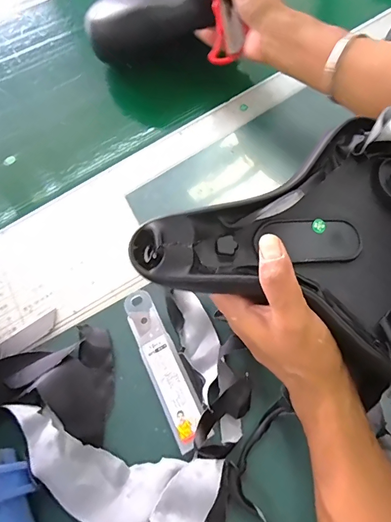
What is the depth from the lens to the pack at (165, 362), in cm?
29.0
